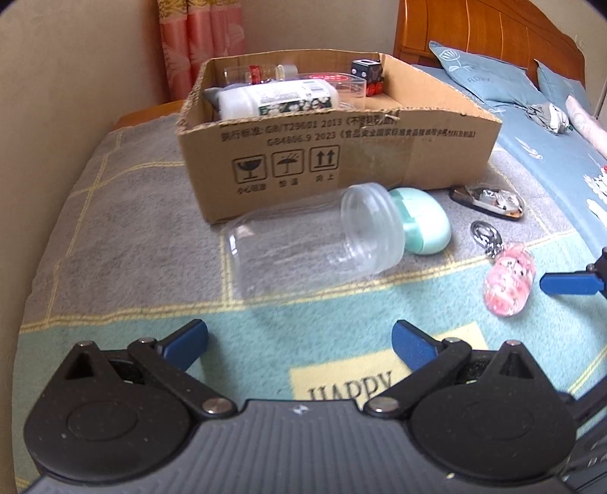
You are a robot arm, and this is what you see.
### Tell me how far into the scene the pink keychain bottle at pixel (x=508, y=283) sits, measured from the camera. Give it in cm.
14.2

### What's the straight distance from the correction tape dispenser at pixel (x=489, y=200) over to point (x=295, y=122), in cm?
18.9

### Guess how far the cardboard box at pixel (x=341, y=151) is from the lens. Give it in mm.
175

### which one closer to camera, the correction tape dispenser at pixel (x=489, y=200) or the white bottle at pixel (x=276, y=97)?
white bottle

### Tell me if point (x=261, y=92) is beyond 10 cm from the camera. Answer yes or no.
Yes.

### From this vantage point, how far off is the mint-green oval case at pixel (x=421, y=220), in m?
0.177

